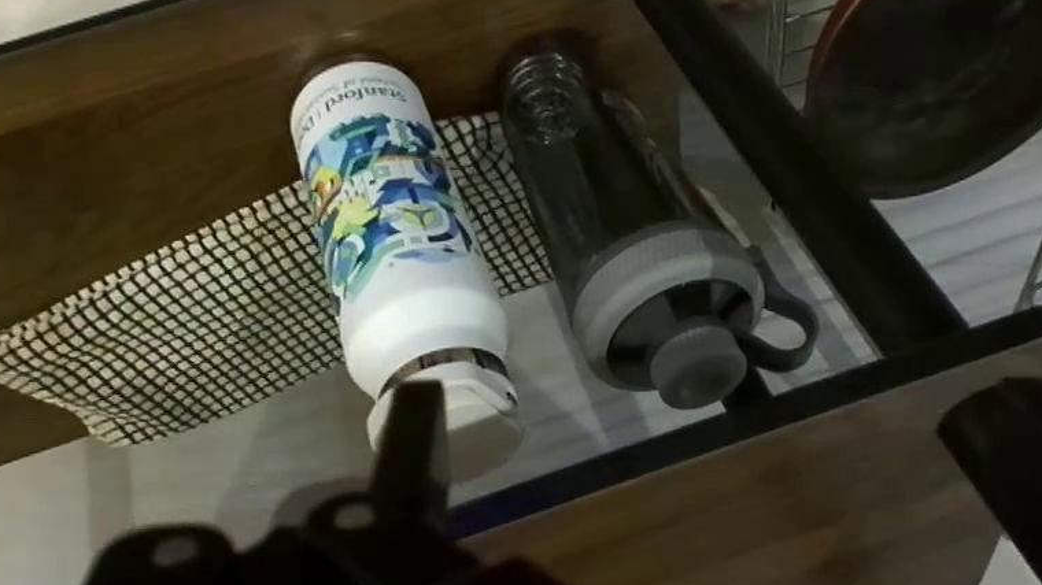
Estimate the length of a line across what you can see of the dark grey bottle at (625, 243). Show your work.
Physical size ≈ 8.7 cm
Edge pixels: (562, 299), (692, 185)
Apparent size = √((692 - 562)² + (299 - 185)²) = 173 px
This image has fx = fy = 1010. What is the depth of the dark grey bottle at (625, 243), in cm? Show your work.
Distance = focal length · physical size / apparent size = 1010 · 8.7 / 173 = 50.8 cm
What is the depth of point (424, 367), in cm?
42.3
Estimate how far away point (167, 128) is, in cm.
56.6
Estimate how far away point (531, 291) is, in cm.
79.0
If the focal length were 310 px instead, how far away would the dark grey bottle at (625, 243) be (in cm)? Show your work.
Distance = focal length · physical size / apparent size = 310 · 8.7 / 173 = 15.6 cm
